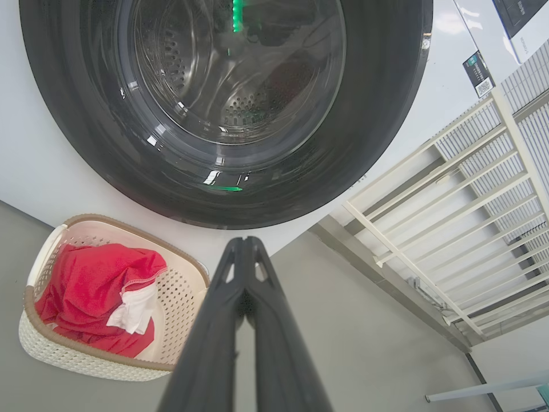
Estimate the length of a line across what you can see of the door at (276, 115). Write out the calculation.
Real size ≈ 47.5 cm
Edges: (51, 115), (406, 115)
Size in the image = 406 − 51 = 355 px
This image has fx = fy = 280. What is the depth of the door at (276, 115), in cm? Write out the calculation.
Depth = focal length × real size / size in the image = 280 × 47.5 / 355 = 37.5 cm
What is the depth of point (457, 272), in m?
1.83
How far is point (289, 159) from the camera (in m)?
0.43
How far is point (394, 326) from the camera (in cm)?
153.3
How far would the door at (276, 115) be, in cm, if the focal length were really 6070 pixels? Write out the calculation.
Depth = focal length × real size / size in the image = 6070 × 47.5 / 355 = 812.2 cm
